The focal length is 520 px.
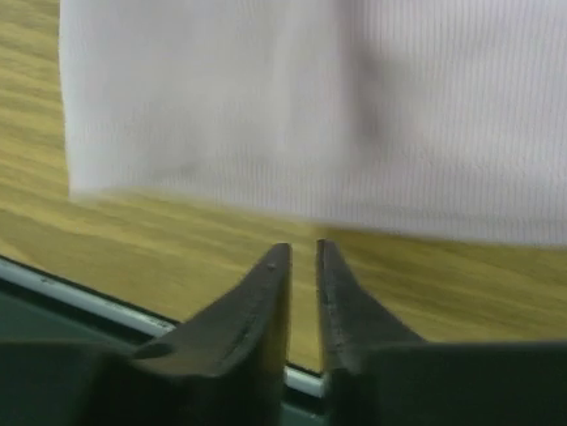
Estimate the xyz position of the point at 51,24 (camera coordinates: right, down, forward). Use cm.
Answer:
(-7.6, -6.2, 17.2)

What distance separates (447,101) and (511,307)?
0.07 metres

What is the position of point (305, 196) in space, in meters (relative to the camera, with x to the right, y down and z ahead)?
(0.007, -0.005, 0.163)

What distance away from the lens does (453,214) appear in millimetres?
147

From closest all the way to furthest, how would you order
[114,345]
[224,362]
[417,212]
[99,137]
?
[224,362] < [417,212] < [99,137] < [114,345]

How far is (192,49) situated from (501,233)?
10.6cm

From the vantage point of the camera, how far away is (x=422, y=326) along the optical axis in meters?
0.17

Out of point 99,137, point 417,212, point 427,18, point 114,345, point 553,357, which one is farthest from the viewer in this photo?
point 114,345

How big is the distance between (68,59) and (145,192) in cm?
5.1

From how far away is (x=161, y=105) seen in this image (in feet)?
0.55

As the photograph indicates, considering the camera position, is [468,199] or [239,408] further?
[468,199]

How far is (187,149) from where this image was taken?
0.17 metres

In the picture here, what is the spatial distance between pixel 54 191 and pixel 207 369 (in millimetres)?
160

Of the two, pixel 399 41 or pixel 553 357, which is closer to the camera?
pixel 553 357

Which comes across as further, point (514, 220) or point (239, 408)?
point (514, 220)

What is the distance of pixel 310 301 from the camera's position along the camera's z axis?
0.589 ft

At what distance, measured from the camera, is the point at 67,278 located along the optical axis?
0.22m

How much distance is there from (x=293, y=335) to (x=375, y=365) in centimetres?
15.6

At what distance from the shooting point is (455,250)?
0.15 metres

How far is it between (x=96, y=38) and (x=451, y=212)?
0.407 feet

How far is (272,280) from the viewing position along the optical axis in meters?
0.11

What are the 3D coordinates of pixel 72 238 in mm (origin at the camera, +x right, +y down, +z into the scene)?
(-83, 10, 209)

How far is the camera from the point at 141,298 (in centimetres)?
20.9
